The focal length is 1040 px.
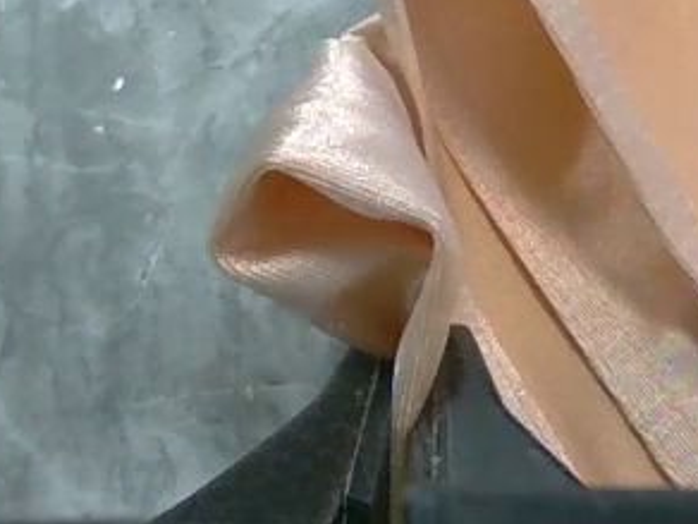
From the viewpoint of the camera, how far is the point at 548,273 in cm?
14.7

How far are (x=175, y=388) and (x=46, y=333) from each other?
3.4cm

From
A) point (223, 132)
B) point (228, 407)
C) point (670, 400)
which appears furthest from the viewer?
point (223, 132)

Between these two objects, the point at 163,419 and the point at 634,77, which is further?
the point at 163,419

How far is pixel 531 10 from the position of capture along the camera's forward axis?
150 millimetres

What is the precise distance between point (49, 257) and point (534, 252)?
0.353 ft

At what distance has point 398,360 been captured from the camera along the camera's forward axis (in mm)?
124

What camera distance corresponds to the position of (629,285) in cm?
14.4

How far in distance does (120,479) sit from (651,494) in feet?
0.524

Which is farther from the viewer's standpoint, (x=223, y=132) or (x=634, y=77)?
(x=223, y=132)

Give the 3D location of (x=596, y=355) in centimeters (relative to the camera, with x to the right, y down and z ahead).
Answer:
(3.5, 1.3, 14.2)

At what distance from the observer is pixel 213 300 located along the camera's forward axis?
19.1 centimetres

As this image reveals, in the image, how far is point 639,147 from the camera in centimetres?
14.1

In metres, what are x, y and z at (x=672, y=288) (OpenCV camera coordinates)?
(0.045, 0.004, 0.140)

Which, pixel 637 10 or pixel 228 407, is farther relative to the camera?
pixel 228 407

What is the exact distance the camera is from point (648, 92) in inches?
5.68

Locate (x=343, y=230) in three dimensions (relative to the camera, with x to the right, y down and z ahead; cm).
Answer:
(0.0, -0.3, 11.4)

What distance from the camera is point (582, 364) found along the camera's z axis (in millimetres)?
144

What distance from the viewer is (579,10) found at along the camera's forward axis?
5.57 inches

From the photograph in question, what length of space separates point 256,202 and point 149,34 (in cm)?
12.7

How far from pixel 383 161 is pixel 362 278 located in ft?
0.044

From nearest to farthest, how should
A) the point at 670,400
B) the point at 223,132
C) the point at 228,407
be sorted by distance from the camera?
the point at 670,400, the point at 228,407, the point at 223,132
